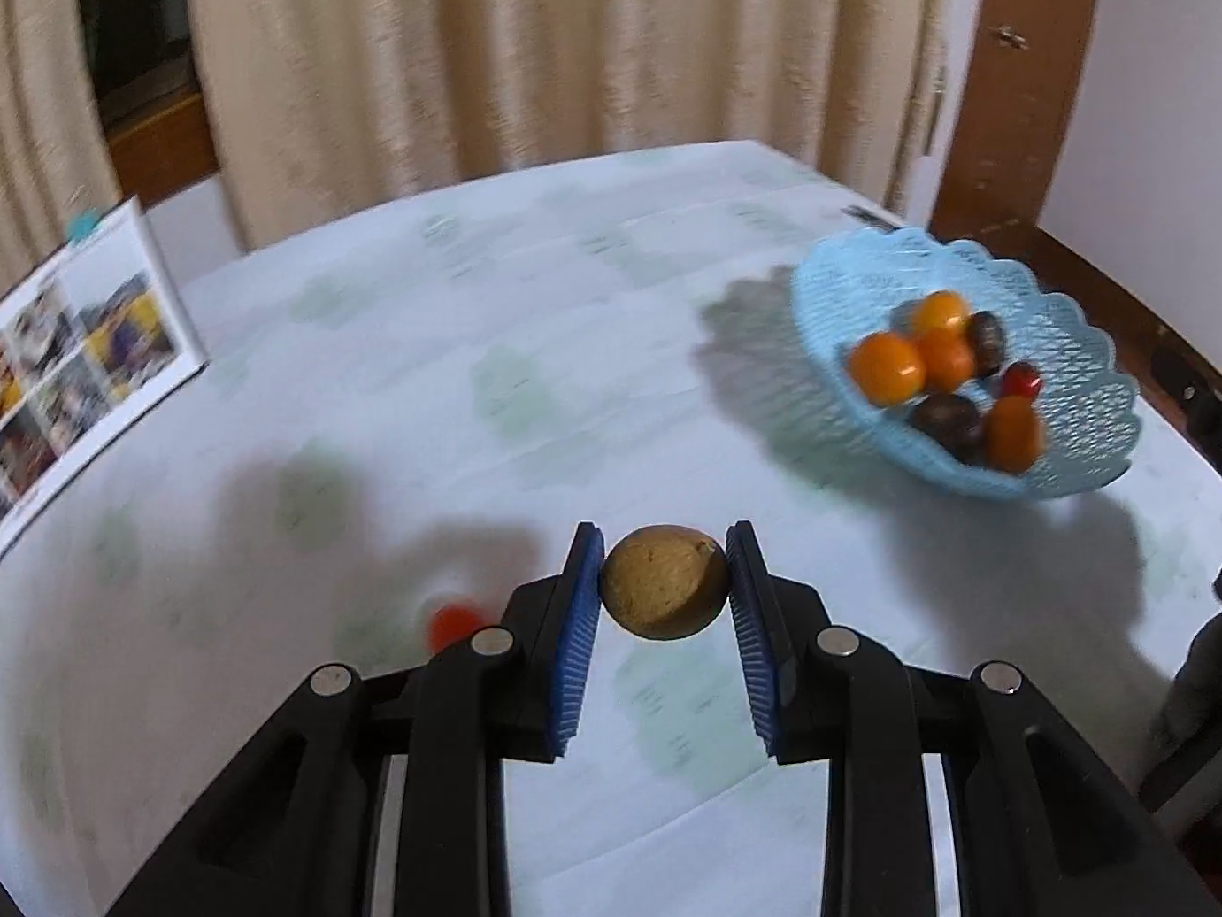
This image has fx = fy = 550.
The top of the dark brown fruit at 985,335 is 4 centimeters above the table.
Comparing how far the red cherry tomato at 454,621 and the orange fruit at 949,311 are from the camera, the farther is the orange fruit.
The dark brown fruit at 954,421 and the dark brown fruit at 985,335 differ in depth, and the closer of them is the dark brown fruit at 954,421.
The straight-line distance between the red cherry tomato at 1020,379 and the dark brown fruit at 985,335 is 3 centimeters.
